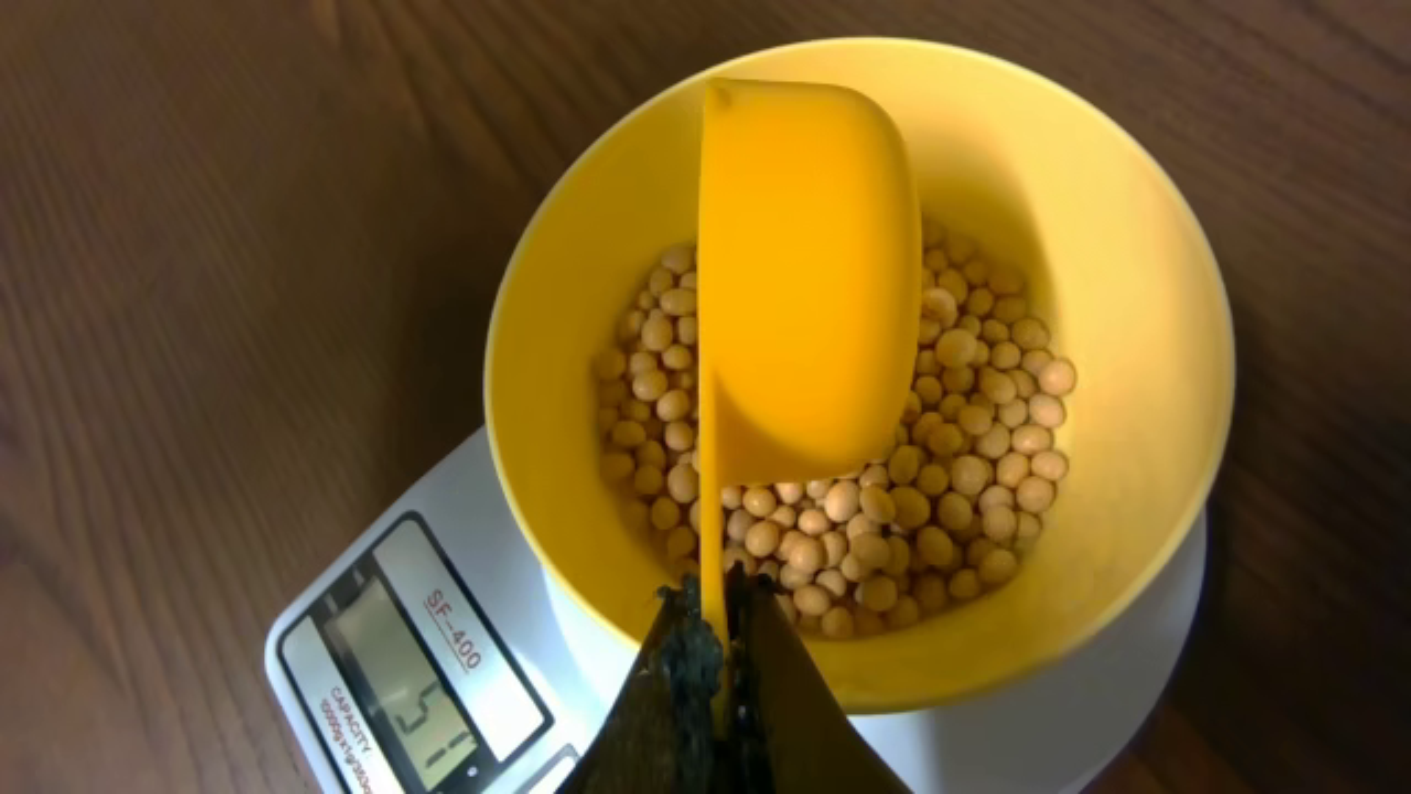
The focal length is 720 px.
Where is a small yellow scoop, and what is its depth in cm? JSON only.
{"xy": [810, 212], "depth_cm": 8.9}
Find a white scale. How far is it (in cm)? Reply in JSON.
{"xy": [444, 669], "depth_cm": 17.6}
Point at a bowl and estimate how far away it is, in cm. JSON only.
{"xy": [1041, 179], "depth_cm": 13.0}
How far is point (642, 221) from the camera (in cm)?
15.5
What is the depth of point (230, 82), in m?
0.298
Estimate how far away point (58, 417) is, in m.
0.255
